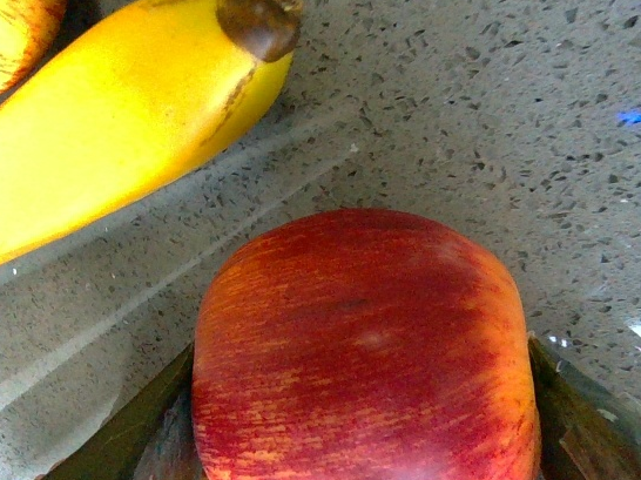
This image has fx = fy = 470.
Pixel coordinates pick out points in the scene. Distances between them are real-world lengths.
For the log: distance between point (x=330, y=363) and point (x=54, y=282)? My estimate is 16.2 centimetres.
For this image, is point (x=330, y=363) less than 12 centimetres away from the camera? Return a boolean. true
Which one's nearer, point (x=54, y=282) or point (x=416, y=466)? Point (x=416, y=466), by the look of it.
